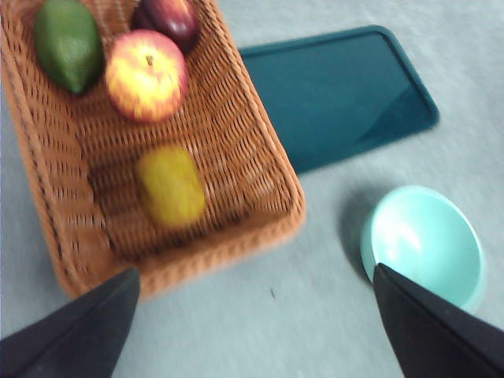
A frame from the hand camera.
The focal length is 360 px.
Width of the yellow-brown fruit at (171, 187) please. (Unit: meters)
0.048

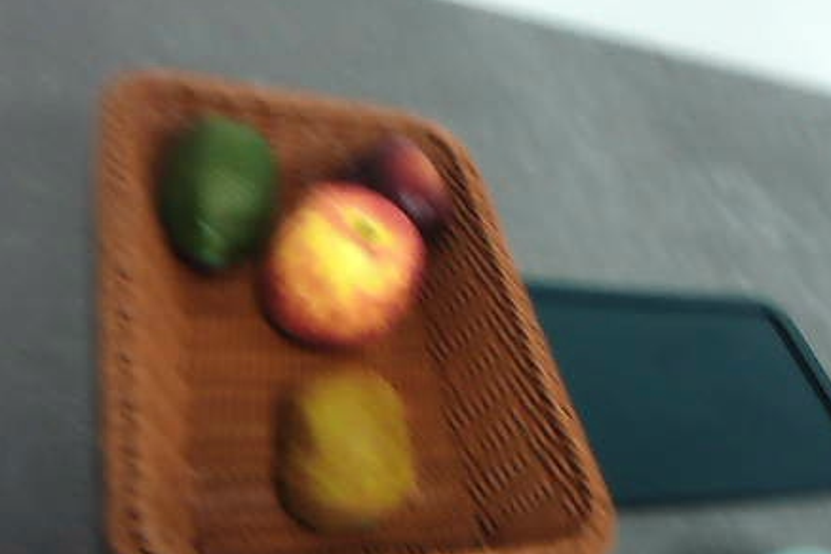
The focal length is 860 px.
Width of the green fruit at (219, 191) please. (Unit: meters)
0.053

